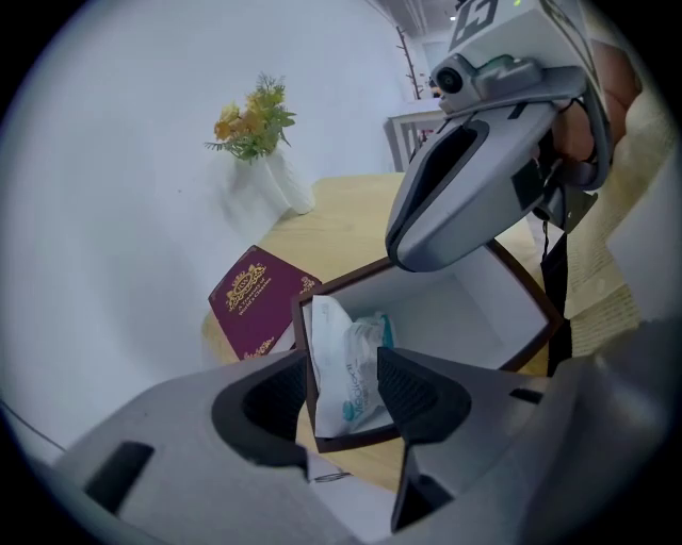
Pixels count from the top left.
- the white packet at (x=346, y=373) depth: 10.2 cm.
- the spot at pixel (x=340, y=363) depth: 10.5 cm.
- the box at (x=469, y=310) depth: 16.5 cm.
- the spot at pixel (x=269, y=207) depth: 41.8 cm.
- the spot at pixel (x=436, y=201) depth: 6.2 cm.
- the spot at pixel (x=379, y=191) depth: 38.7 cm.
